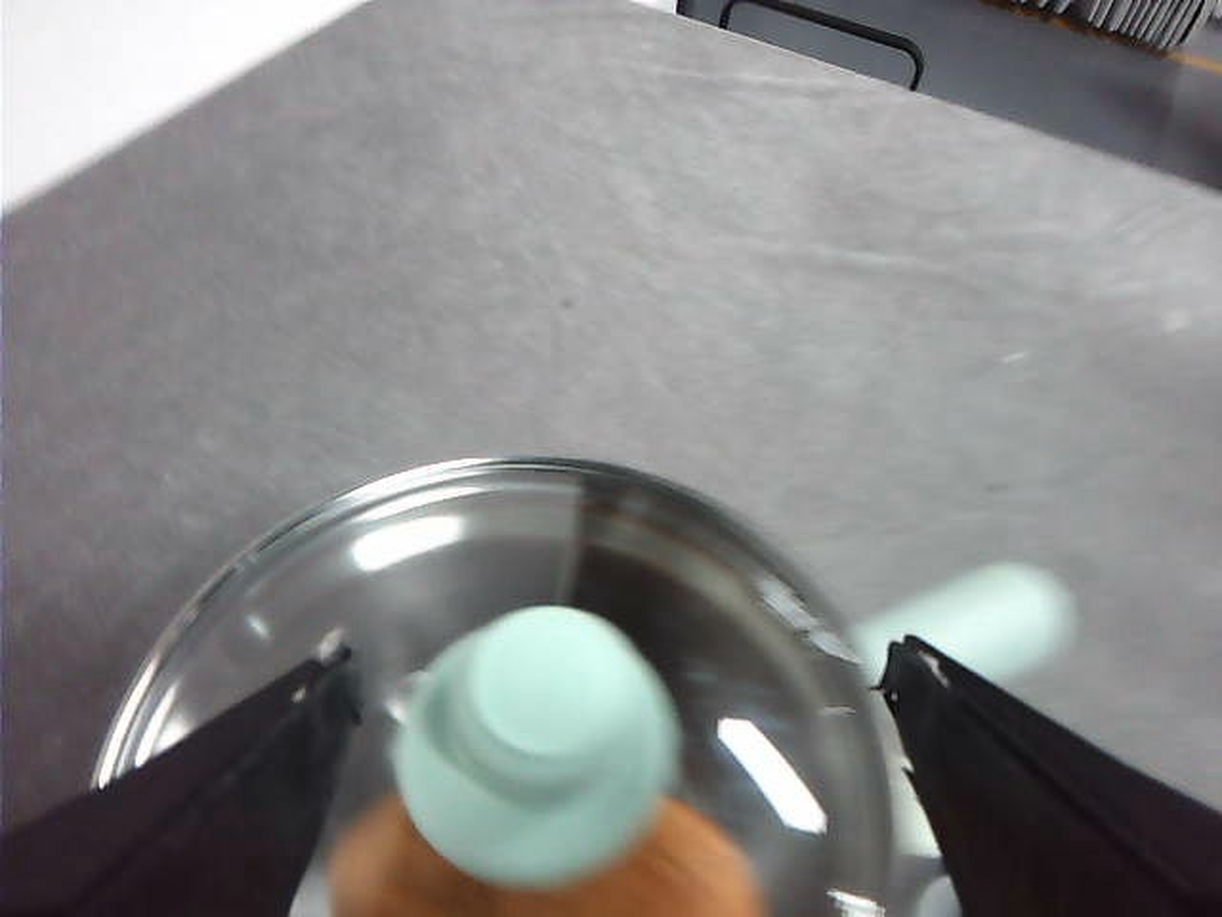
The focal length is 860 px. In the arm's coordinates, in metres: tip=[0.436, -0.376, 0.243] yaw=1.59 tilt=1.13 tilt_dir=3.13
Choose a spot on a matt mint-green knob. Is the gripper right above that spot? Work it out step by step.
Matt mint-green knob: pixel (541, 744)
Spot straight below the gripper: (622, 761)
Gap right in the picture ≈ -0.013 m
Gap up in the picture ≈ -0.002 m
Picture right, in the arm's axes = (cos(yaw), sin(yaw)) = (cos(1.59), sin(1.59)) = (-0.019, 1.000)
Picture up, in the arm's axes = (-sin(yaw), cos(yaw)) = (-1.000, -0.019)
Move = gap right × picture right + gap up × picture up = -0.013 × (-0.019, 1.000) + (-0.002) × (-1.000, -0.019) = (0.002, -0.013) m
Target = tip + move = (0.436, -0.376) + (0.002, -0.013) = (0.438, -0.389) m
Length of the move = √(0.002² + (-0.013)²) = 0.013 m
Lined up (within 0.02 m)? 0.013 < 0.02, so yes
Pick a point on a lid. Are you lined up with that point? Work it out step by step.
Lid: pixel (503, 669)
Spot straight below the gripper: (622, 761)
Gap right in the picture ≈ -0.020 m
Gap up in the picture ≈ 0.008 m
Picture right, in the arm's axes = (cos(yaw), sin(yaw)) = (cos(1.59), sin(1.59)) = (-0.019, 1.000)
Picture up, in the arm's axes = (-sin(yaw), cos(yaw)) = (-1.000, -0.019)
Move = gap right × picture right + gap up × picture up = -0.020 × (-0.019, 1.000) + 0.008 × (-1.000, -0.019) = (-0.008, -0.020) m
Target = tip + move = (0.436, -0.376) + (-0.008, -0.020) = (0.428, -0.396) m
Length of the move = √((-0.008)² + (-0.020)²) = 0.022 m
Lined up (within 0.02 m)? 0.022 ≥ 0.02, so no
